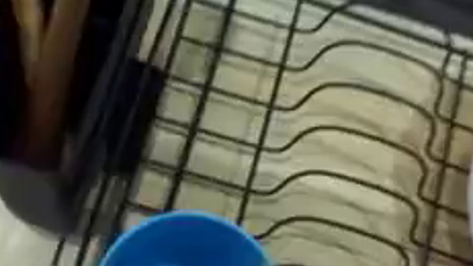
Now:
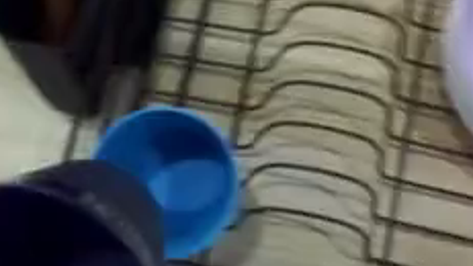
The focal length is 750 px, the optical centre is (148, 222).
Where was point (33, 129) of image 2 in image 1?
out of view
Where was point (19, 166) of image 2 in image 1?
out of view
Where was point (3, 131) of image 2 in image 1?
out of view
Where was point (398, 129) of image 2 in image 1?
out of view
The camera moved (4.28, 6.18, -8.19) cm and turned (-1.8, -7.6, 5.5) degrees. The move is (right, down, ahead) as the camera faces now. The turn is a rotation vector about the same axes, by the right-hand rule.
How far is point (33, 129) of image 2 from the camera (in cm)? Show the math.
In image 1: out of view, so can't triangulate
Depth by eye ≈ 50.3 cm
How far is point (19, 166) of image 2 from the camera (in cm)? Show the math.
In image 1: out of view, so can't triangulate
Depth by eye ≈ 49.8 cm
